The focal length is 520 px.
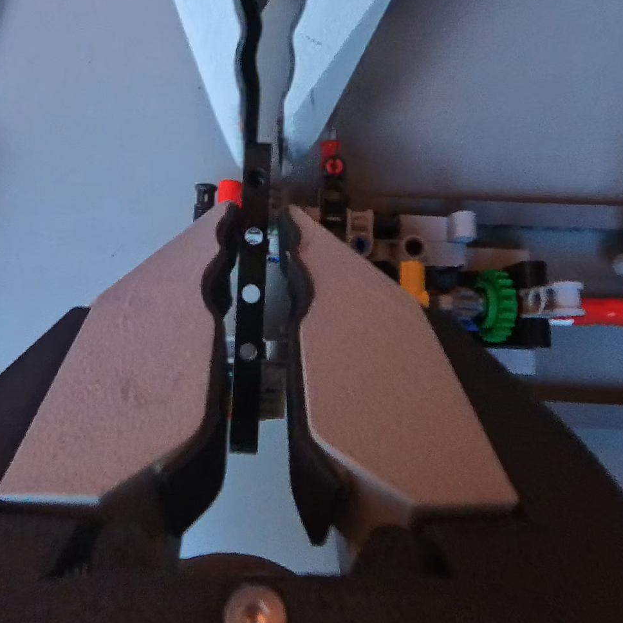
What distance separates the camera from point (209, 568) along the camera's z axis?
0.563 ft

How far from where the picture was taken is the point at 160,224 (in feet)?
0.578

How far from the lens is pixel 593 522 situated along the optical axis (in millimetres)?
69

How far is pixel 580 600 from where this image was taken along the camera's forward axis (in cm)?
6.2

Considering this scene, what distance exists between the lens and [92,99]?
0.176 m

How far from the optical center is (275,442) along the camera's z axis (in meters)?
0.176

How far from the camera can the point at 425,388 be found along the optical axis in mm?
83

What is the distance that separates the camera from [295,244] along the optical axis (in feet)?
0.372
